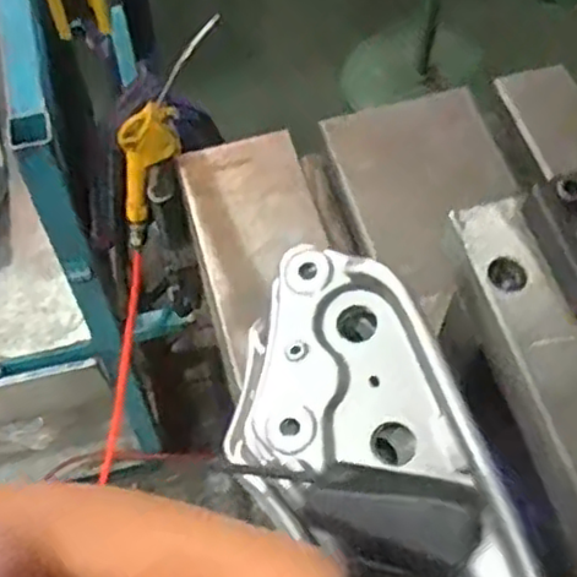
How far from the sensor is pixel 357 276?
48.2cm

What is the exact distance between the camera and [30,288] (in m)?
1.034

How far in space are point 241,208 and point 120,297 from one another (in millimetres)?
240

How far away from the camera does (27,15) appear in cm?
87.3

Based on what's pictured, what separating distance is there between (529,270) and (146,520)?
0.778 feet

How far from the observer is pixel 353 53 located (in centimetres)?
223.1

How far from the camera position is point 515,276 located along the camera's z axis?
0.431 metres

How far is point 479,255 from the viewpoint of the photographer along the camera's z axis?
432mm

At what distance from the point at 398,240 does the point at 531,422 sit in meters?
0.367

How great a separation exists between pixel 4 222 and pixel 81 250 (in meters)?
0.240

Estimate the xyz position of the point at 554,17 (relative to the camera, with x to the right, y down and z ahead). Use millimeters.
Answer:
(697, -715, 2213)

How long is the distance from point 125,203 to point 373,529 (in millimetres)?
510

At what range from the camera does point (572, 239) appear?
0.416 m

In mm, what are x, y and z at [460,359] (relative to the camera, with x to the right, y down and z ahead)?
(98, 41, 469)

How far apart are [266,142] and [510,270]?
0.346 m

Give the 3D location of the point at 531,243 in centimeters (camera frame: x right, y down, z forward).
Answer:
(12.8, -2.4, 43.8)

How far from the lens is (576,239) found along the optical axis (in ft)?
1.361

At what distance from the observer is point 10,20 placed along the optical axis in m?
0.877
